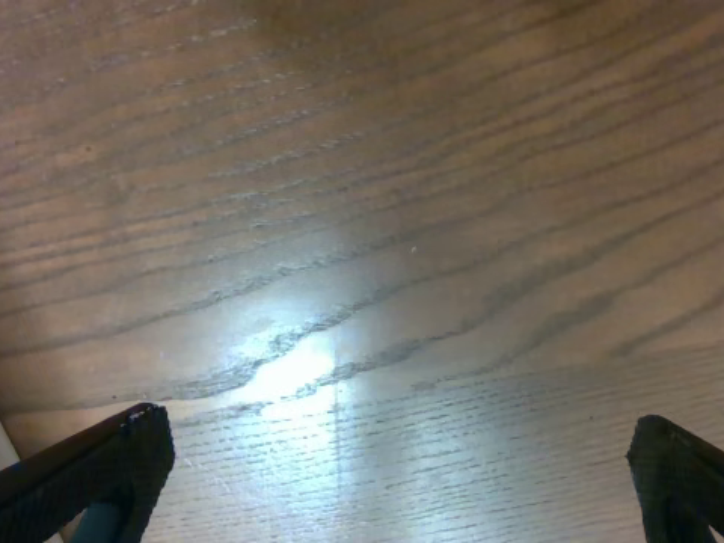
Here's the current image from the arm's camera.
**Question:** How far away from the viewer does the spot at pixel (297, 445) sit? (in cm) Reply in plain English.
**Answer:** In this image, the depth of the spot at pixel (297, 445) is roughly 21.5 cm.

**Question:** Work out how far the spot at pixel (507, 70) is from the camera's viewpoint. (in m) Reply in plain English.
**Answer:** From the viewpoint of this photo, the spot at pixel (507, 70) is 0.156 m away.

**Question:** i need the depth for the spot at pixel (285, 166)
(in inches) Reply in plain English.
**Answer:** The range from the camera to the spot at pixel (285, 166) is 6.8 in.

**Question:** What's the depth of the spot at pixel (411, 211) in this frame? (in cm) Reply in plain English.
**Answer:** The estimated depth of the spot at pixel (411, 211) from the camera is 17.5 cm.

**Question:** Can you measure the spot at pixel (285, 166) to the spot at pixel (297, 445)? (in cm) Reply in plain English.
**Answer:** Measured point to point, the spot at pixel (285, 166) and the spot at pixel (297, 445) are 12.0 cm apart.

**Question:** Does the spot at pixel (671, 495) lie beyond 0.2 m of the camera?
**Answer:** No

